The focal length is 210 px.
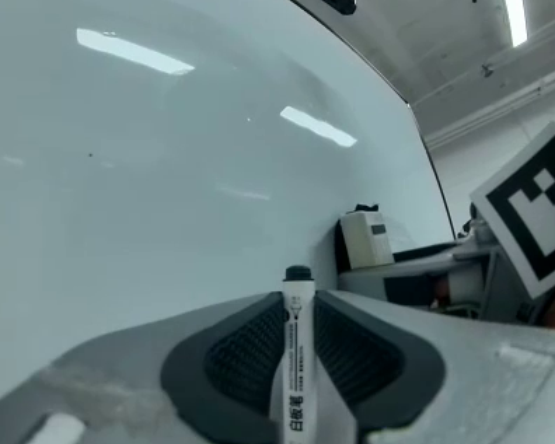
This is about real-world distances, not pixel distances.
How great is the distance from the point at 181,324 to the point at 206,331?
0.011 m

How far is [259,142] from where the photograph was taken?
184 mm

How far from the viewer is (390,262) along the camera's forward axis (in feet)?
0.623

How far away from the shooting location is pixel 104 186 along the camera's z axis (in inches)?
4.23

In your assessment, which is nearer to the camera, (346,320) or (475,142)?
(346,320)

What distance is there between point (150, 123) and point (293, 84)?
18.8 centimetres

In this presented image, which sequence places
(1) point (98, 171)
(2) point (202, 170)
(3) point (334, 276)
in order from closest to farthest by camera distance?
(1) point (98, 171) → (2) point (202, 170) → (3) point (334, 276)

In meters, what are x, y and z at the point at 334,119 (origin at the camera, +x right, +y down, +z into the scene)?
(0.081, -0.145, 0.271)

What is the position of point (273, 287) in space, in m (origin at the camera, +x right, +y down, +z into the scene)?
(-0.003, 0.052, 0.167)

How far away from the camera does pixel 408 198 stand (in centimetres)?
37.4

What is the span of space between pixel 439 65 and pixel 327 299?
3039 millimetres

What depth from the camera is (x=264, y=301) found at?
0.336 feet

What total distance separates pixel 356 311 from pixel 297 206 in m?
0.125

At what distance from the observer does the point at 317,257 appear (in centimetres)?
19.9

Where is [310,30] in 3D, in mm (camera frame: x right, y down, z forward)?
(63, -380, 312)

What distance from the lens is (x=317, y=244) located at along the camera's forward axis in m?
0.203

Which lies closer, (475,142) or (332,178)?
(332,178)

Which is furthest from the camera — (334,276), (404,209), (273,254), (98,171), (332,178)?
(404,209)

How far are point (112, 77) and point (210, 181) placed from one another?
0.361 ft

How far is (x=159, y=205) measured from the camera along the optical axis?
0.127 metres

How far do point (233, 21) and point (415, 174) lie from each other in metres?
0.487

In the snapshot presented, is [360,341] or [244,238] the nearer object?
[360,341]

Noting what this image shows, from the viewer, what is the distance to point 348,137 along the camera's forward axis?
0.282 m
